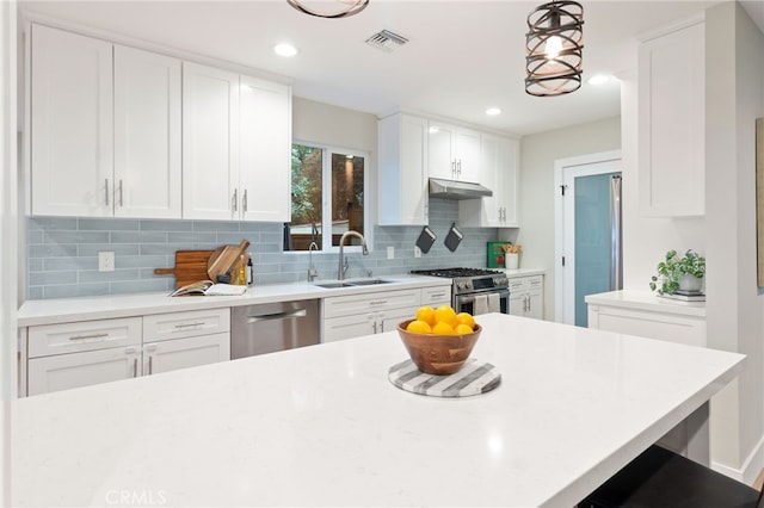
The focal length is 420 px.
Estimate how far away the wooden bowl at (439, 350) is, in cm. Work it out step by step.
Endpoints: (397, 327), (481, 333)
True span ≈ 21.8 cm
Apparent span = √((481 - 397)² + (333 - 327)²) = 84 px
Distance = focal length · true span / apparent span = 420 · 21.8 / 84 = 109.0 cm
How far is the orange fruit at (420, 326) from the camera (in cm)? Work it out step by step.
Endpoints: (406, 327), (431, 329)
True span ≈ 6.8 cm
Apparent span = √((431 - 406)² + (329 - 327)²) = 25 px
Distance = focal length · true span / apparent span = 420 · 6.8 / 25 = 114.2 cm
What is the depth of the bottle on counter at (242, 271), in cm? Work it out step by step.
Endpoints: (242, 254), (241, 285)
True span ≈ 22.6 cm
Apparent span = √((242 - 241)² + (285 - 254)²) = 31 px
Distance = focal length · true span / apparent span = 420 · 22.6 / 31 = 306.2 cm
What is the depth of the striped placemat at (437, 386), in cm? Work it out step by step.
Endpoints: (388, 379), (501, 378)
True span ≈ 29.5 cm
Apparent span = √((501 - 388)² + (379 - 378)²) = 113 px
Distance = focal length · true span / apparent span = 420 · 29.5 / 113 = 109.6 cm
